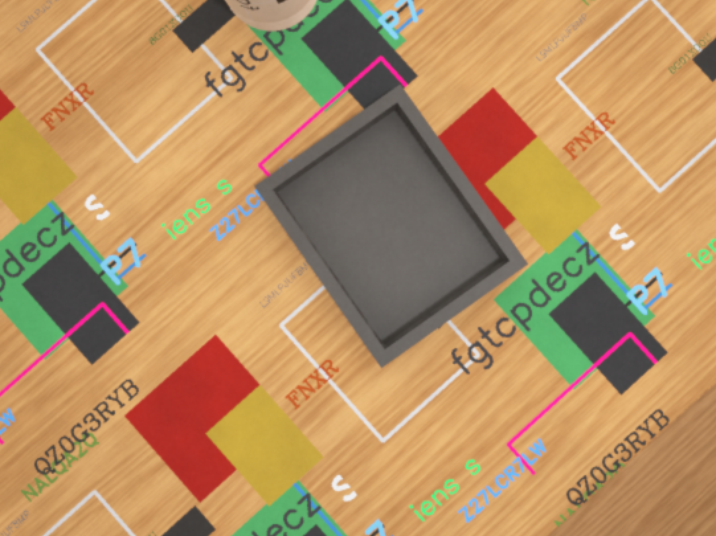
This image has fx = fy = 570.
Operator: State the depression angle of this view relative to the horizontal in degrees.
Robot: 87
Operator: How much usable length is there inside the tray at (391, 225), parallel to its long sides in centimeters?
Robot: 13
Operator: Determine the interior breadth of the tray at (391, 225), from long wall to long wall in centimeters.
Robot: 10
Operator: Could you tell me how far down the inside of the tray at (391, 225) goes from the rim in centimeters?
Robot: 2
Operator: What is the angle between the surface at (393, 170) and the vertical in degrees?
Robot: 90
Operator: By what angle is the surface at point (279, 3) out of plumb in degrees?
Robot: 0
